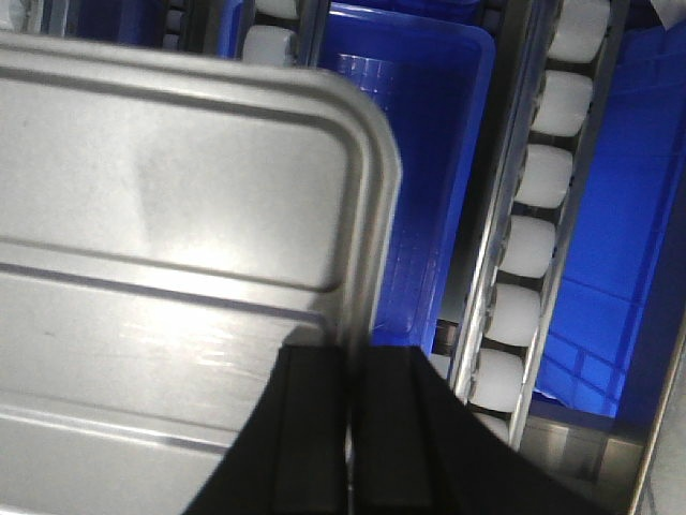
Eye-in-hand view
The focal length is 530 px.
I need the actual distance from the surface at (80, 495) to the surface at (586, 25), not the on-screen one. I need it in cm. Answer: Around 28.4 cm.
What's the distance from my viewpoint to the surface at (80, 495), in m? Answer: 0.150 m or so.
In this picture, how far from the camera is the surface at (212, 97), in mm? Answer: Looks like 116 mm.
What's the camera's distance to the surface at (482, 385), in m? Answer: 0.268 m, roughly.
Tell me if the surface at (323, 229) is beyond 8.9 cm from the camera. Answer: Yes.
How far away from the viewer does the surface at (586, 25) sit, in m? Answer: 0.261 m from the camera.
